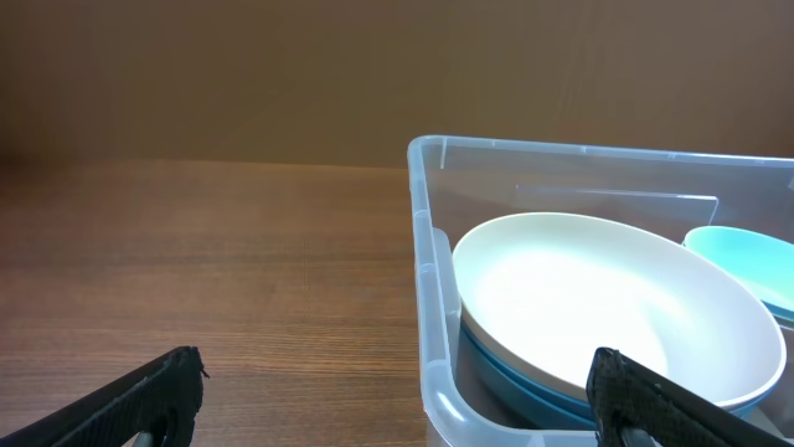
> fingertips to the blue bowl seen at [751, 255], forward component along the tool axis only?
That'd be 0.248 m.
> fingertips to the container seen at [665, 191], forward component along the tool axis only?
That'd be 0.272 m.
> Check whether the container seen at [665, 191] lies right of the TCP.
yes
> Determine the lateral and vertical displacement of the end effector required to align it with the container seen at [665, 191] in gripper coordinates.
It's 0.244 m right and 0.062 m down in the gripper's frame.
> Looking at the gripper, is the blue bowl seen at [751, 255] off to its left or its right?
Right!
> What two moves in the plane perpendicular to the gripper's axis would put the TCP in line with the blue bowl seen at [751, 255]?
In the tool frame, pointing the fingers straight at the blue bowl seen at [751, 255] calls for a shift of 0.325 m right and 0.115 m down.
